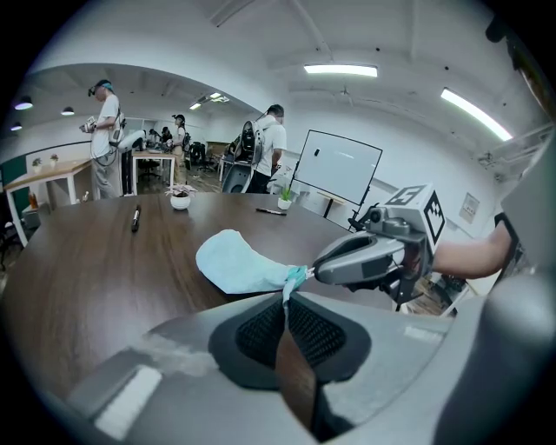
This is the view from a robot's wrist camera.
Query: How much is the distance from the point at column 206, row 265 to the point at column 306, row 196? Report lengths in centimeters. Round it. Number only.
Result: 341
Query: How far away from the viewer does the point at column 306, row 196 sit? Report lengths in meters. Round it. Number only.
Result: 3.41
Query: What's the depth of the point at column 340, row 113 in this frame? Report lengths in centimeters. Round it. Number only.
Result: 236
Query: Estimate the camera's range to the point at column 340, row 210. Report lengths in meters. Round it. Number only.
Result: 2.89
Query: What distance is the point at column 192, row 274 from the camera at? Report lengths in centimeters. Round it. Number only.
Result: 19
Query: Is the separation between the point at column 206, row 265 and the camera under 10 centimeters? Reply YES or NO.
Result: NO.
